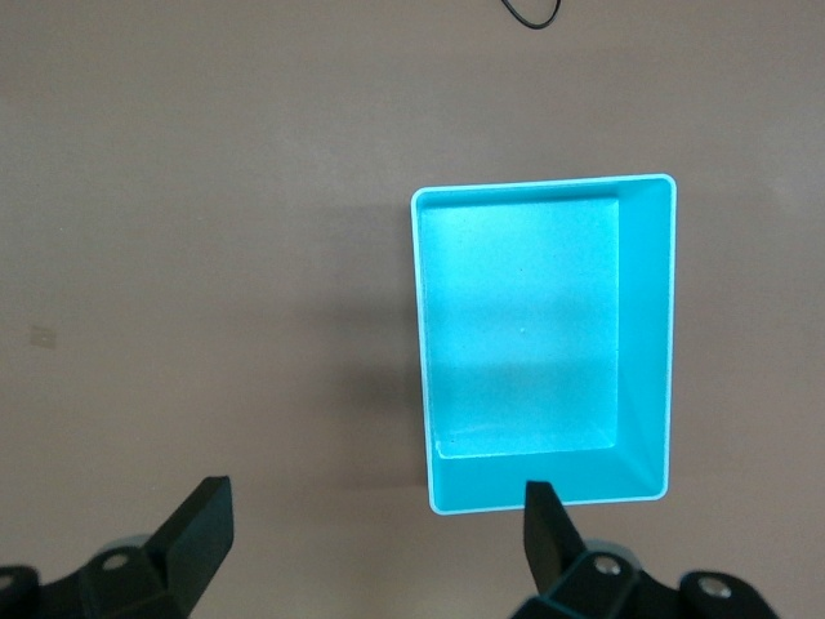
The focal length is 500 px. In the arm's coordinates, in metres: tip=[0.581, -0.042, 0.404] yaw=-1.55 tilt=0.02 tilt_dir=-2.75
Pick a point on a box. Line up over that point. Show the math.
Box: pixel (646, 335)
Where the gripper would land: (399, 316)
Gap right in the picture ≈ 0.255 m
Gap up in the picture ≈ -0.017 m
Picture right, in the arm's axes = (cos(yaw), sin(yaw)) = (cos(-1.55), sin(-1.55)) = (0.021, -1.000)
Picture up, in the arm's axes = (-sin(yaw), cos(yaw)) = (1.000, 0.021)
Move = gap right × picture right + gap up × picture up = 0.255 × (0.021, -1.000) + (-0.017) × (1.000, 0.021) = (-0.012, -0.255) m
Target = tip + move = (0.581, -0.042) + (-0.012, -0.255) = (0.569, -0.297) m
Distance to move = √((-0.012)² + (-0.255)²) = 0.255 m
Lined up before moving (within 0.02 m)? 0.255 ≥ 0.02, so no
